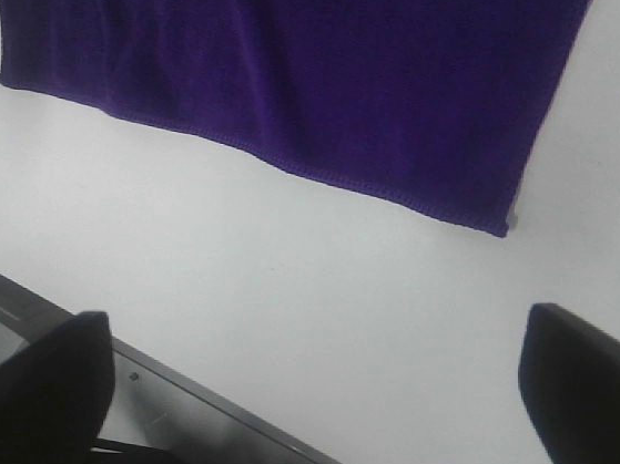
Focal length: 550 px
Prompt: How far away from the viewer does the towel at column 292, row 59 sit, in inches? Just the number.
Response: 10.0

Prompt: How far away from the viewer does point column 173, row 75 sit, in inches? Just the number.
Response: 11.4

Prompt: How far away from the viewer does point column 14, row 337 sit, in inches? Just the number.
Response: 14.9

Prompt: How far away from the viewer does point column 409, row 233 sit, in inches? Just the number.
Response: 9.8

Prompt: How far away from the viewer does point column 542, row 92 sit, in inches? Just the number.
Response: 8.2

Prompt: How far away from the viewer does point column 95, row 169 sit, in inches? Just the number.
Response: 13.1

Prompt: If I'm looking through this camera, how far away is point column 554, row 9, in inches? Just the number.
Response: 7.8

